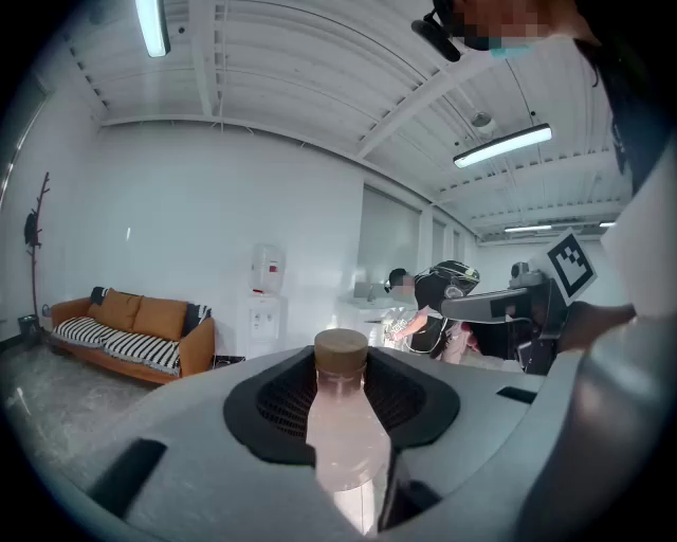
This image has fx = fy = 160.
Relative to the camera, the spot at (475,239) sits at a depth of 4.19 m.
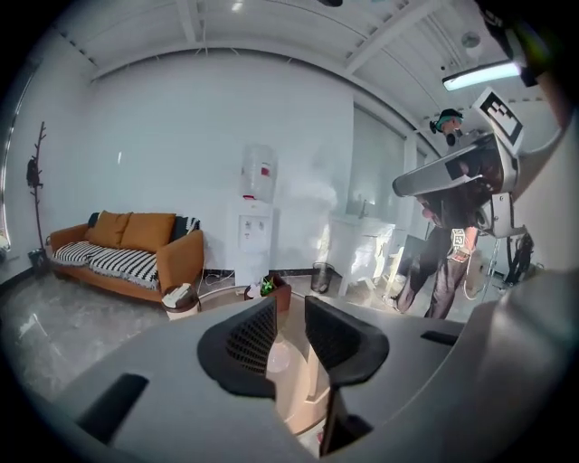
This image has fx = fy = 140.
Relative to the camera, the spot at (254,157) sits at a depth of 1.02 m.
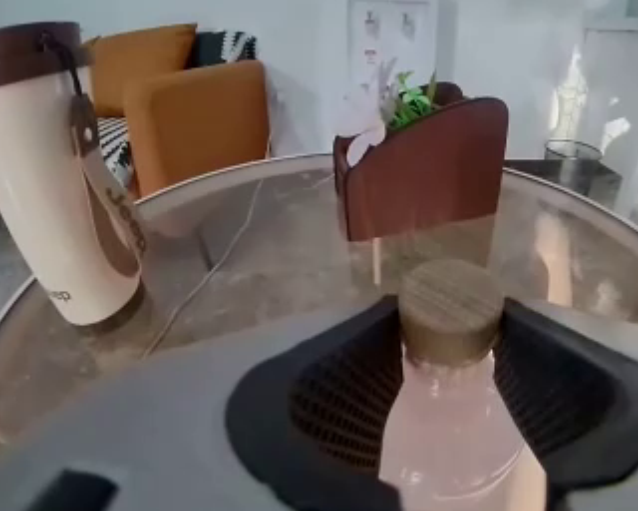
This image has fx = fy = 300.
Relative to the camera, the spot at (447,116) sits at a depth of 0.21 m.
